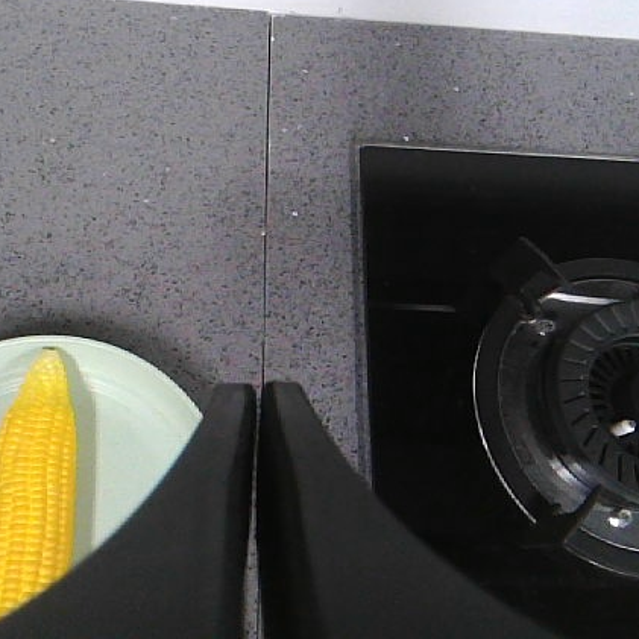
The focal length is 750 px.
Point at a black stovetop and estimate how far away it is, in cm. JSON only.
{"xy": [445, 210], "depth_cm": 47.2}
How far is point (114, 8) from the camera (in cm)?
51.2
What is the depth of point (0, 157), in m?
0.460
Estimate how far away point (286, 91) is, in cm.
49.7
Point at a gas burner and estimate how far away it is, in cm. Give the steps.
Position in the image: (610, 374)
Endpoints: (610, 260), (610, 569)
Size in the image = 569 - 260 = 309 px
Real size ≈ 17.3 cm
Distance from the camera = focal length * real size / size in the image = 750 * 17.3 / 309 = 42.0 cm
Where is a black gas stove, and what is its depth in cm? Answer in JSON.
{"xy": [556, 298], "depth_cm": 43.5}
